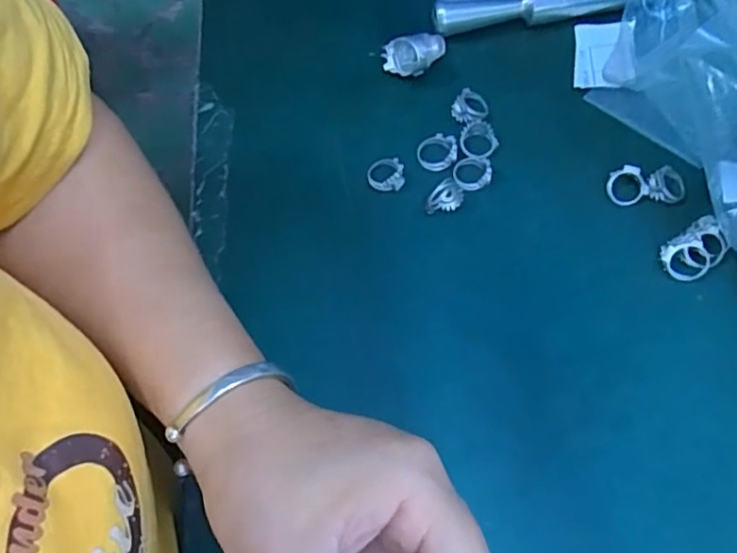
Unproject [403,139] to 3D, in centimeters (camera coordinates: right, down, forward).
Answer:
(2.1, -8.2, 36.4)

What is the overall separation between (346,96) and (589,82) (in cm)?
15.0

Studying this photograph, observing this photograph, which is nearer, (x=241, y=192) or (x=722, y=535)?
(x=722, y=535)

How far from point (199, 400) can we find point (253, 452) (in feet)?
0.104

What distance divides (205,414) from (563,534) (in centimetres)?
17.8

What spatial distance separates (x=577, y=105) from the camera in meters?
0.372

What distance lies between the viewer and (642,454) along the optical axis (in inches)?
11.34

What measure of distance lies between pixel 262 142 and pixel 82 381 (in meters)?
0.217

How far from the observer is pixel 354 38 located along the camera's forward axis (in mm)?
409

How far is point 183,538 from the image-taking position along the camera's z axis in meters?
0.269

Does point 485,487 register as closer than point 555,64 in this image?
Yes

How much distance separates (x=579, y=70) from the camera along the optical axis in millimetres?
376

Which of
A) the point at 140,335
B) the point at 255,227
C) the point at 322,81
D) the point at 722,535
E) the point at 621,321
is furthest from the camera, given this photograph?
the point at 322,81

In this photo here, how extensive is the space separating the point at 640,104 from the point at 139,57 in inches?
52.68

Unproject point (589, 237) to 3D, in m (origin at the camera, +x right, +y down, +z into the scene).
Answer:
(0.123, -0.022, 0.336)

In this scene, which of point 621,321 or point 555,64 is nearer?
point 621,321

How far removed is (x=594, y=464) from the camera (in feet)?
0.941

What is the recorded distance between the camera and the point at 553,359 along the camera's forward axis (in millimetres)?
310

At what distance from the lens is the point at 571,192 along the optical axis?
34.7cm

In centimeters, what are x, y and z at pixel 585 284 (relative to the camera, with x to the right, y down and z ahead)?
(11.7, 0.4, 32.4)

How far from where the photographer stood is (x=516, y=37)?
395 millimetres

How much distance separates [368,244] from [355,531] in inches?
7.45

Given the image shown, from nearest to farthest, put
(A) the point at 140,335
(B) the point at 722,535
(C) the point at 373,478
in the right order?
(C) the point at 373,478
(A) the point at 140,335
(B) the point at 722,535
